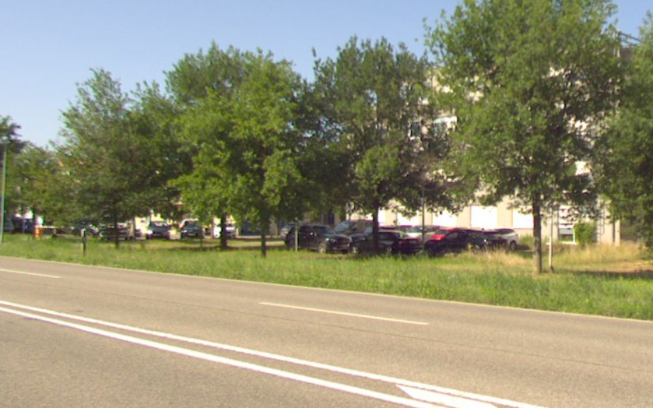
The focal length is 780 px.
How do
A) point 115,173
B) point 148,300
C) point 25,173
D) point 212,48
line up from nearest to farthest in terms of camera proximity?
1. point 148,300
2. point 115,173
3. point 212,48
4. point 25,173

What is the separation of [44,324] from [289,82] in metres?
26.0

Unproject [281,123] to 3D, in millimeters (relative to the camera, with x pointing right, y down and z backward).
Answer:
(-1806, -3363, -34043)

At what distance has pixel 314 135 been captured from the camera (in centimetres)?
3747

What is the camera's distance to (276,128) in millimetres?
33693

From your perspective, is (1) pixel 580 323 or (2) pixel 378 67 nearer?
(1) pixel 580 323

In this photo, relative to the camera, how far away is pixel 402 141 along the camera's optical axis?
120ft

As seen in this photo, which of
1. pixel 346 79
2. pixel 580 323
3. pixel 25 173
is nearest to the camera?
pixel 580 323

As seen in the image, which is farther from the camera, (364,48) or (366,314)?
(364,48)

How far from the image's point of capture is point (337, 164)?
121 feet

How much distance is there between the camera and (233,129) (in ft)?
114

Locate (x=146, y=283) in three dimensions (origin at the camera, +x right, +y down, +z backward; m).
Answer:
(-4.33, 1.89, -20.45)

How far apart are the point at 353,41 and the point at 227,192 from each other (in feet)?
37.8

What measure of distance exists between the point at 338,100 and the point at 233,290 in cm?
2140

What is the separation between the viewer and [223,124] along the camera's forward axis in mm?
34362

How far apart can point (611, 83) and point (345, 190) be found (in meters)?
15.4

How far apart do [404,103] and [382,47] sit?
4.36 m

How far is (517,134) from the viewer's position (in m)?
20.8

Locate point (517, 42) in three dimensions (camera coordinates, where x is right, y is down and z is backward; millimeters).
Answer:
(5767, -4778, -22878)

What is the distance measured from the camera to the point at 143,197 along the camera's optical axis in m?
46.4

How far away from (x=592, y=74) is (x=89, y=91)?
3311cm

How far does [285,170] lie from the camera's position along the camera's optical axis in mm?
32964

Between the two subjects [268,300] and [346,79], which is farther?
[346,79]
